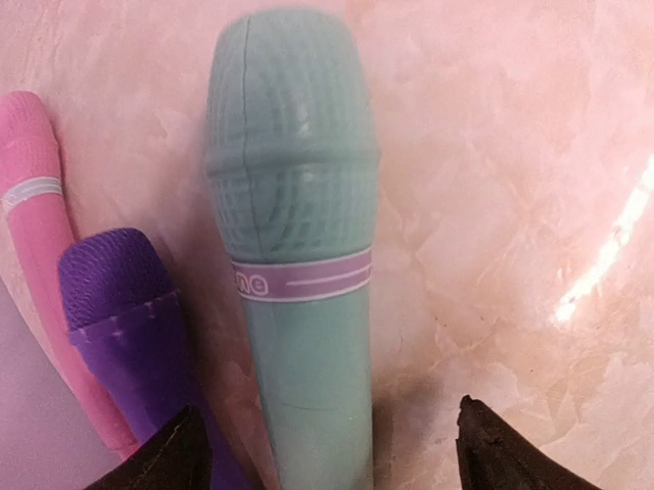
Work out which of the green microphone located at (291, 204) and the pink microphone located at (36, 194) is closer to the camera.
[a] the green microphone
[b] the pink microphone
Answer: [a] the green microphone
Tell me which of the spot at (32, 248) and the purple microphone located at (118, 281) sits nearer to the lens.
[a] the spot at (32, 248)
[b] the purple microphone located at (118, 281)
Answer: [b] the purple microphone located at (118, 281)
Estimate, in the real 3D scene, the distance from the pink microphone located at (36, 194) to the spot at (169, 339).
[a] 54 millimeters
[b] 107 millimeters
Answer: [b] 107 millimeters
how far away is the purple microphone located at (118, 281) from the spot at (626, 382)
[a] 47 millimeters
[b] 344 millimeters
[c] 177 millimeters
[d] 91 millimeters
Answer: [c] 177 millimeters
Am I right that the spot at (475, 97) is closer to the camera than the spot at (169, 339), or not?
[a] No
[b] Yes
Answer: [b] Yes
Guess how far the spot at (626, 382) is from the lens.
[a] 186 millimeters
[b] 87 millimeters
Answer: [b] 87 millimeters
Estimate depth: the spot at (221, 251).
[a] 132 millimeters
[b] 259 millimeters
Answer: [a] 132 millimeters
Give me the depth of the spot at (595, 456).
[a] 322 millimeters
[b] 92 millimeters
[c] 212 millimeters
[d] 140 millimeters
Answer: [b] 92 millimeters
